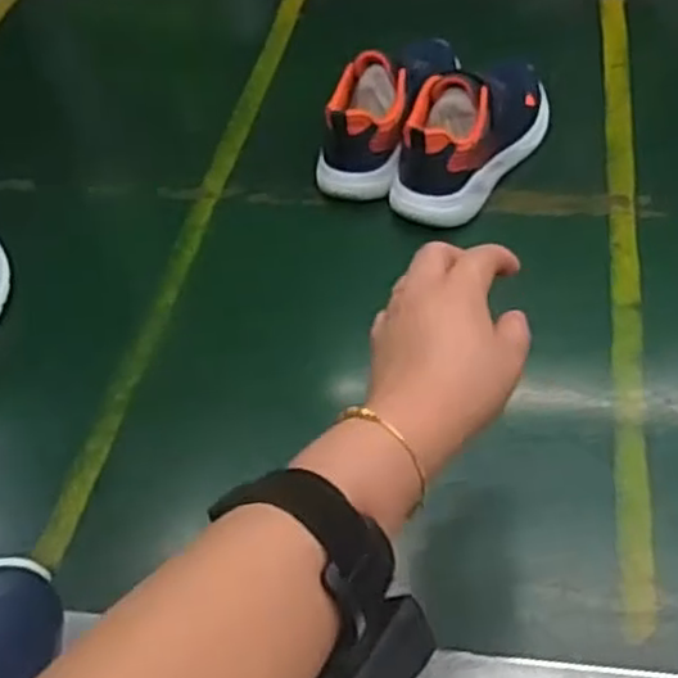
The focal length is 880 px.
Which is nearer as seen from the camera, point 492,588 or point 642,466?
point 642,466

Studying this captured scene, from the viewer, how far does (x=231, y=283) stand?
74.6cm

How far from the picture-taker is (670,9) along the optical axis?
3.195 ft

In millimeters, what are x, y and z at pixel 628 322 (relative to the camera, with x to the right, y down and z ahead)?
(210, -11, 621)

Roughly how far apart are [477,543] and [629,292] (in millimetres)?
225

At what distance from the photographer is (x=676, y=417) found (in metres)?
0.573

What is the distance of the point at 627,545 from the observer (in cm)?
51.1

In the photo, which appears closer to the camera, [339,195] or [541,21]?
[339,195]

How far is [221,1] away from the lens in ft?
3.631

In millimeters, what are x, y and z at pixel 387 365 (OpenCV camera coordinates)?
(23, 12, 407)

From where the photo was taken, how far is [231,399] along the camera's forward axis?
29.54 inches

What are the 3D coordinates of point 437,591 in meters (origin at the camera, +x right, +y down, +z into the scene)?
(0.076, 0.191, 0.681)

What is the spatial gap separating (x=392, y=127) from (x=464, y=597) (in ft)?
1.218

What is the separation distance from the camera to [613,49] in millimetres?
829

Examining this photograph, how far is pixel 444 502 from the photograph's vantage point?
68.7cm

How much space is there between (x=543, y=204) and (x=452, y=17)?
446 millimetres

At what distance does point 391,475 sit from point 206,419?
41.3 centimetres

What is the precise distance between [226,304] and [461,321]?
0.378 meters

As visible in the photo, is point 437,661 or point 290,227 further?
point 290,227

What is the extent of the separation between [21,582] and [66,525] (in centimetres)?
12.7

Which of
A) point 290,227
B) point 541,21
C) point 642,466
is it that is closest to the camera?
point 642,466

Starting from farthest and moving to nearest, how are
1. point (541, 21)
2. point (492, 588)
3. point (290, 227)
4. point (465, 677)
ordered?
1. point (541, 21)
2. point (290, 227)
3. point (492, 588)
4. point (465, 677)

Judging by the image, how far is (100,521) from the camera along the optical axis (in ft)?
2.301
